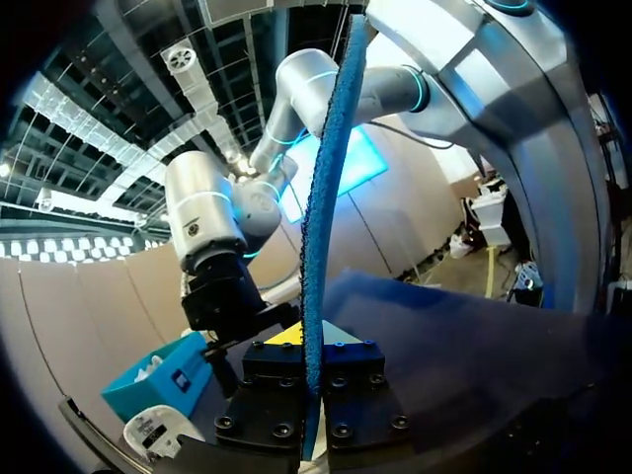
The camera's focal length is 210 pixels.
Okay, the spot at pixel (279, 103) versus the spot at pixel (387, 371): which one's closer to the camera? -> spot at pixel (387, 371)
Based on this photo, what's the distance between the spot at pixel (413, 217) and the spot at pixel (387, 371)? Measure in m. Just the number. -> 2.31
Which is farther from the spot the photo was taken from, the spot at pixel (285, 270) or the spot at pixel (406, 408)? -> spot at pixel (285, 270)
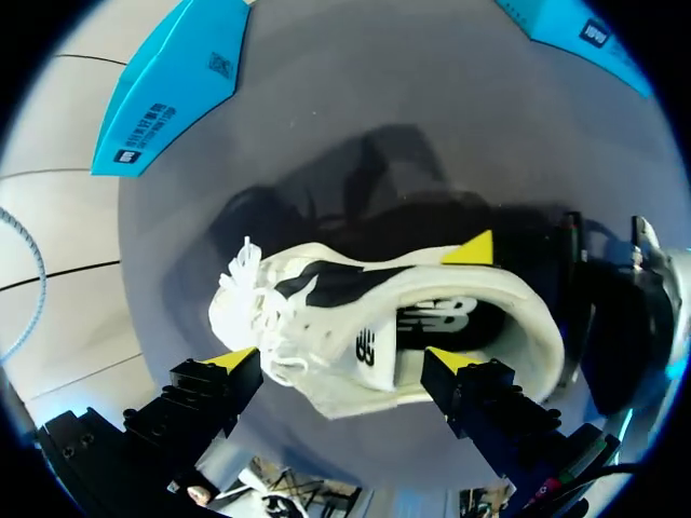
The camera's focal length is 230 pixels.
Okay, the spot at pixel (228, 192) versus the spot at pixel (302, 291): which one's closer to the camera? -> spot at pixel (302, 291)
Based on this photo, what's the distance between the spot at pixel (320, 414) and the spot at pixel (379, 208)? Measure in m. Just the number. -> 0.25
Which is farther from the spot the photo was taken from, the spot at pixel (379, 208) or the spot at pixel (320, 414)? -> spot at pixel (320, 414)
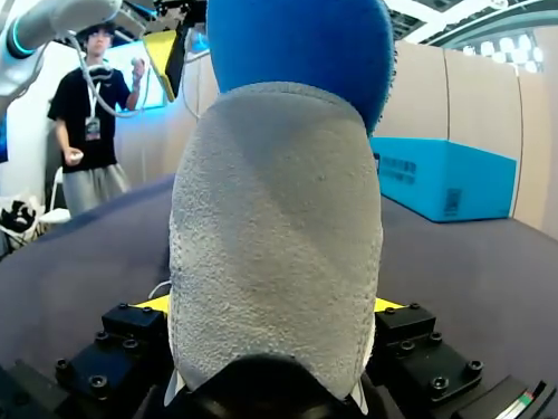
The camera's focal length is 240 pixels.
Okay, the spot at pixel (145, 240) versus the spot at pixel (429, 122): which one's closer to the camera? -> spot at pixel (145, 240)
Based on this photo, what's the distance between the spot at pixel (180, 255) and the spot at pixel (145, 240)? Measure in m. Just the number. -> 0.23
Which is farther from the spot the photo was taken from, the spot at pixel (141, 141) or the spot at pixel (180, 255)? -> spot at pixel (141, 141)
